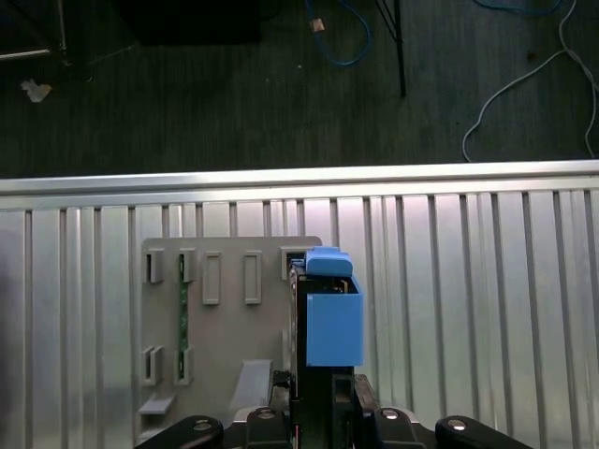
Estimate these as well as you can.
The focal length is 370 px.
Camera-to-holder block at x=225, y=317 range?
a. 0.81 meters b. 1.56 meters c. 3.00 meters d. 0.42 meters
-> d. 0.42 meters
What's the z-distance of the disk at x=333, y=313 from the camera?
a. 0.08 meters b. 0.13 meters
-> b. 0.13 meters
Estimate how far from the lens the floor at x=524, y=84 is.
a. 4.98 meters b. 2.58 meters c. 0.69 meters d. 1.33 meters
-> d. 1.33 meters
